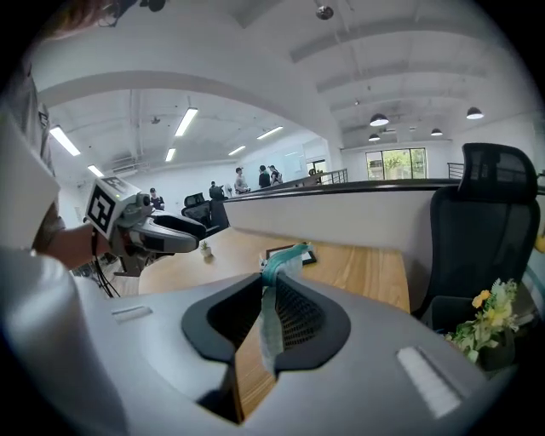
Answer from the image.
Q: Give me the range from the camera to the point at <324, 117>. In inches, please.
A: about 137.7 inches
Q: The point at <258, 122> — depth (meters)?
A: about 4.394 meters
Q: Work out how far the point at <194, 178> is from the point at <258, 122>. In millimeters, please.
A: about 3787 millimeters
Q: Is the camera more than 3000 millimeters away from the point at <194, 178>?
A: yes
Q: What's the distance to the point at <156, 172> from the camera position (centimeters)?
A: about 417.5 centimeters
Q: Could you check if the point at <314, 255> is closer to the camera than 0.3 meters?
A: no
